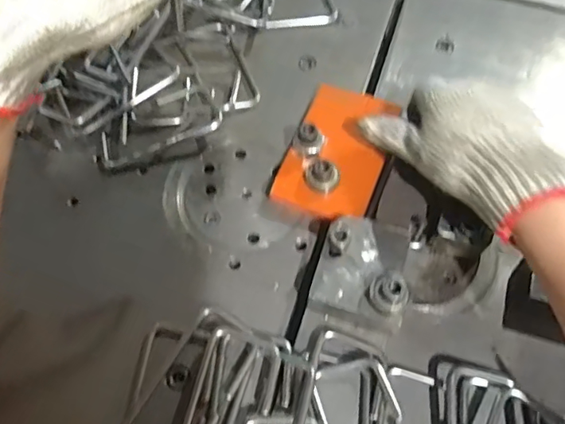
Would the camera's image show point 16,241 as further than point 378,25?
No

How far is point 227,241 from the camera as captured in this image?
1.306 feet

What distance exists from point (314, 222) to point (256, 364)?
0.389 feet

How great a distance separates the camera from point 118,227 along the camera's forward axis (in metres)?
0.403

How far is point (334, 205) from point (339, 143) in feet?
0.192

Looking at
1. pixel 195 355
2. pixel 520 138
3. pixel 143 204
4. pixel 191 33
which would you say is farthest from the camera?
pixel 191 33

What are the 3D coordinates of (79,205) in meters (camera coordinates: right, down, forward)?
(-0.164, -0.005, 0.415)

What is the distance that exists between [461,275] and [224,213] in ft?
0.623

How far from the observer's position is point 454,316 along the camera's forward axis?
36.9cm

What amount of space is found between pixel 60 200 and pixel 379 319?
0.868ft

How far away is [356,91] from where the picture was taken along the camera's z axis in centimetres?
46.9

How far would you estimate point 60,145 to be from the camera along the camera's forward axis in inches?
17.44

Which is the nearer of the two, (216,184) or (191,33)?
(216,184)

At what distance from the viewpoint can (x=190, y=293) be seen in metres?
0.376

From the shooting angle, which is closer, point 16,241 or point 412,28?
point 16,241

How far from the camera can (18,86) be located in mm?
224

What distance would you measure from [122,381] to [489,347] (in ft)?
0.844

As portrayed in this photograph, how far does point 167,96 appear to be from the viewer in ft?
1.491

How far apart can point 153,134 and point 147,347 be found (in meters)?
0.187

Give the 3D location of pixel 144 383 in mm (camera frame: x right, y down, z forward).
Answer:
(-93, 115, 343)

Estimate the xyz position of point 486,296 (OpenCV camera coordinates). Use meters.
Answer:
(0.151, 0.063, 0.376)

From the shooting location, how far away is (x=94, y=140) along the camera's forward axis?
43.7 cm

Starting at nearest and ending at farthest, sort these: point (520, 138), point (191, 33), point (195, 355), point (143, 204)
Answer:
1. point (520, 138)
2. point (195, 355)
3. point (143, 204)
4. point (191, 33)
